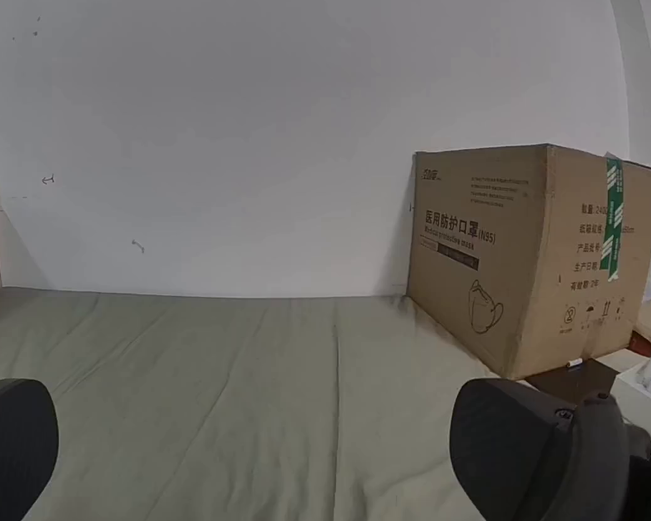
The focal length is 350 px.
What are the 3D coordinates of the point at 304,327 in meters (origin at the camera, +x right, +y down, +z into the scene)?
(-0.052, 0.180, 0.940)

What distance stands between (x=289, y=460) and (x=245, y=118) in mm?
930

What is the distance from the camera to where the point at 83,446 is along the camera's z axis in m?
0.399

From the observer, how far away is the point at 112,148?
933mm

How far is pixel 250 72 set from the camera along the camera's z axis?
97.9 cm

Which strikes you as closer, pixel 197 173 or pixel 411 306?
pixel 197 173

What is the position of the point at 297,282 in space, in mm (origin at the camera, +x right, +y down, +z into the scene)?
(-93, 75, 1176)

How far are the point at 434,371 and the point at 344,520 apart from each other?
17.17 inches

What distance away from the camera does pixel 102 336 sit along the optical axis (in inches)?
29.05

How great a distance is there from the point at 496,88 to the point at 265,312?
3.803 feet

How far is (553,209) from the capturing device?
62.4 centimetres

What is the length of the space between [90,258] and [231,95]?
0.718 meters

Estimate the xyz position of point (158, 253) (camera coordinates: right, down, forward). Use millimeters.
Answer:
(-533, -16, 1047)

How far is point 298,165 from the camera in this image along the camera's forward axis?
1.086m

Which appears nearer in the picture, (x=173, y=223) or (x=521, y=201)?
(x=521, y=201)

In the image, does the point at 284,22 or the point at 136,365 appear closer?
the point at 136,365

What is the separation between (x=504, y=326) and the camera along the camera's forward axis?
741 millimetres

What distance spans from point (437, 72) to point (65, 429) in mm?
1412

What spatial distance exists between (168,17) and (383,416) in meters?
1.232

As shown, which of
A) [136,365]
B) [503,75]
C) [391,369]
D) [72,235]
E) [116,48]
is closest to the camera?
[136,365]

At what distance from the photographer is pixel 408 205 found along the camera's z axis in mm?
1202

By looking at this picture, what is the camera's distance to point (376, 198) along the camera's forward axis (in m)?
1.170

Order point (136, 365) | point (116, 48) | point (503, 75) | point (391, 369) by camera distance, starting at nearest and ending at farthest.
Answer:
1. point (136, 365)
2. point (391, 369)
3. point (116, 48)
4. point (503, 75)
